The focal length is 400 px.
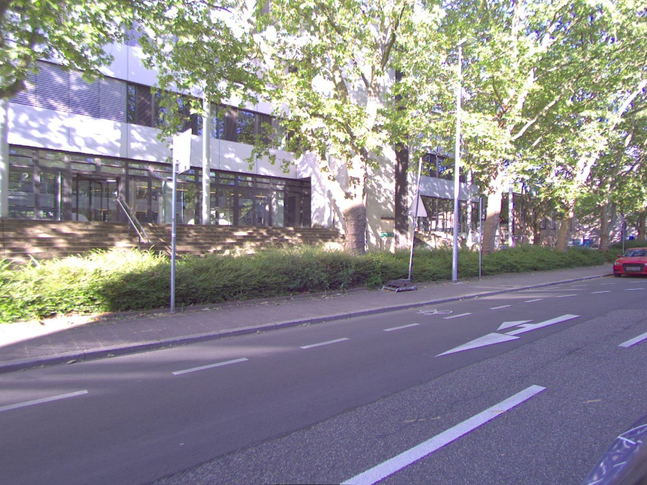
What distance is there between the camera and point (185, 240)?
1569 centimetres

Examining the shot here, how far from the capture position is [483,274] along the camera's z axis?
54.7 feet

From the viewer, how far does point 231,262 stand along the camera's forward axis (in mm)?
10275

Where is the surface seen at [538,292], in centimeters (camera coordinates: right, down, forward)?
(666, 150, 1279)

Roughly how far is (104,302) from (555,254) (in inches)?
897

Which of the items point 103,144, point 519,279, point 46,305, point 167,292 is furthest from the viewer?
point 103,144

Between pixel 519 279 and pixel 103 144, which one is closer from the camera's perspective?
pixel 519 279

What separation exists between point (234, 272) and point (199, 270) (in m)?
1.03

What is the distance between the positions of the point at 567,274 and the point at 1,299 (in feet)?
67.4

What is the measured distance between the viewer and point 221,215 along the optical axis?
26.5 meters

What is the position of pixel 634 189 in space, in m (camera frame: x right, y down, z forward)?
(23.03, -3.76, 30.63)

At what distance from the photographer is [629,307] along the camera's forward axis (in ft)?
31.6

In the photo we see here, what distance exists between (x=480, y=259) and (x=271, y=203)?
15.6 metres

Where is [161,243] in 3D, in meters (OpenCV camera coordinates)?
(-6.18, 0.02, 15.10)

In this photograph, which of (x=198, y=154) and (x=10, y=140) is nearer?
(x=10, y=140)

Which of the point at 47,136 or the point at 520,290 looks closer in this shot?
the point at 520,290

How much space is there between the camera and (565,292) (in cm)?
1278

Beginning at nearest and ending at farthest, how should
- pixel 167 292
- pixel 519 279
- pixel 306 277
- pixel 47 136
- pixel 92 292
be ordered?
pixel 92 292, pixel 167 292, pixel 306 277, pixel 519 279, pixel 47 136

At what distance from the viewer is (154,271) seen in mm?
8626

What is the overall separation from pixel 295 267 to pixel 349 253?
2.01 meters

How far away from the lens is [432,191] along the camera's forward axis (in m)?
36.5

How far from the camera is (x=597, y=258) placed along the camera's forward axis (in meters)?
26.1

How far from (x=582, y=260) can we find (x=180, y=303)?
23.7 metres
